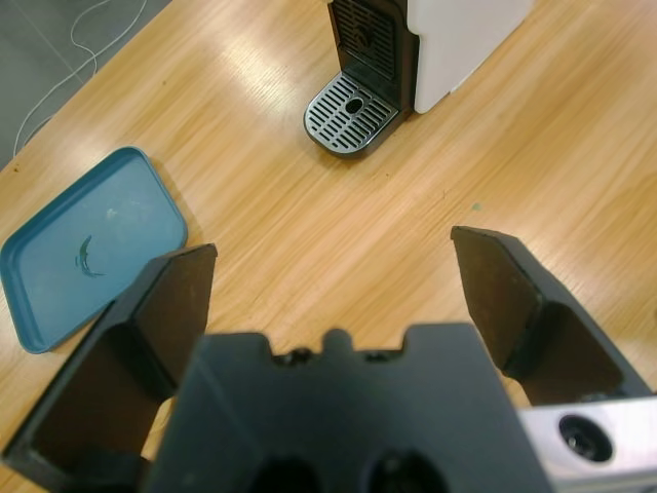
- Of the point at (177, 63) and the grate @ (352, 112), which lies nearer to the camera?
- The grate @ (352, 112).
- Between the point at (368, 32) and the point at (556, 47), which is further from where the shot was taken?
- The point at (556, 47).
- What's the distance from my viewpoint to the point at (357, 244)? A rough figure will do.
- 12 in.
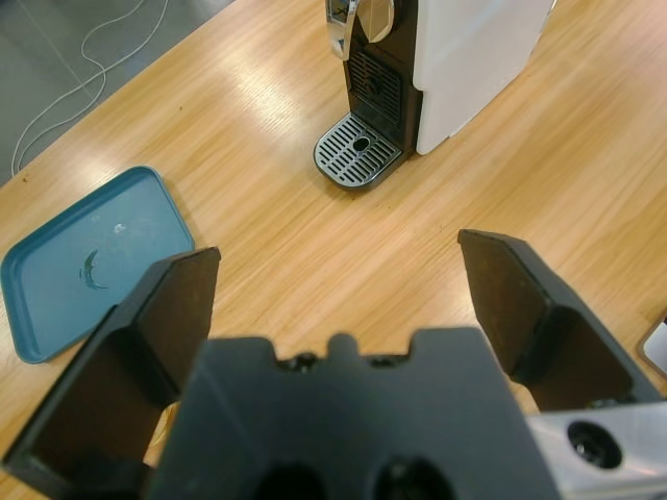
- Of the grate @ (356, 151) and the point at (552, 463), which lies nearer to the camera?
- The point at (552, 463).
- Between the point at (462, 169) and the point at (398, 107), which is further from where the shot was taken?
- The point at (462, 169).
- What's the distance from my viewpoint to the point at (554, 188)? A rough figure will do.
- 13 in.
